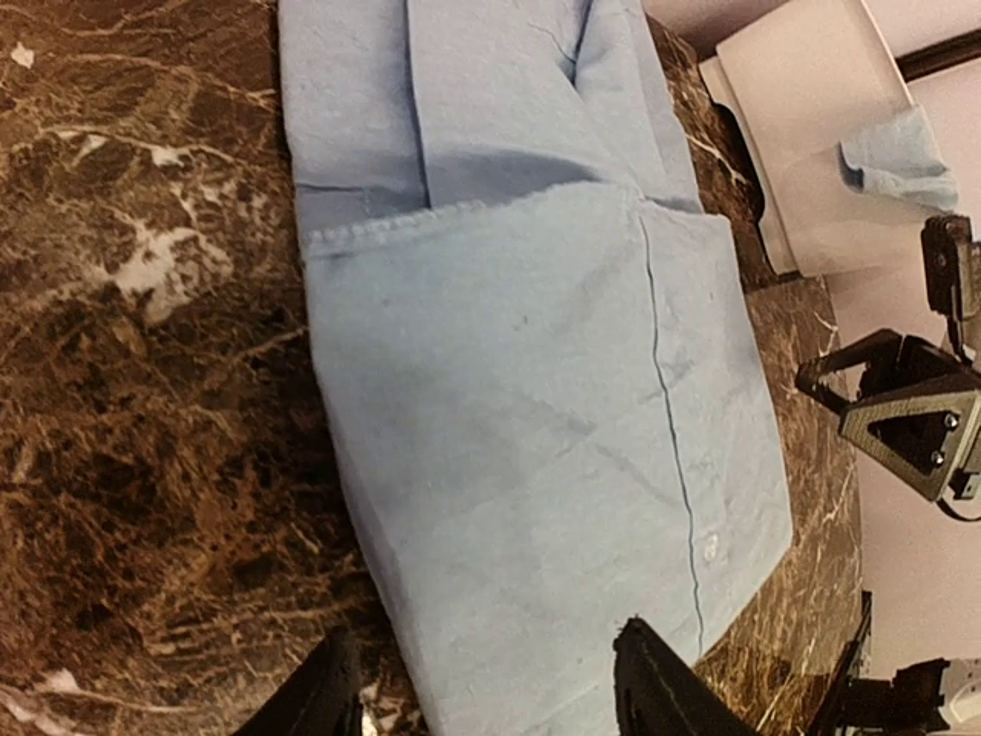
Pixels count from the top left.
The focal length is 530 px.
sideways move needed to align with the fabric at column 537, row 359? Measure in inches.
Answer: right 0.6
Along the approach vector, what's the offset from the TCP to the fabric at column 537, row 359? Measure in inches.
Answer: 3.3
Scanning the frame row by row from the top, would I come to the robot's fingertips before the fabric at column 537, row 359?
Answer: no
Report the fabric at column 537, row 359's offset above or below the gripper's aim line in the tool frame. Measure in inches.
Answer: up 1.0
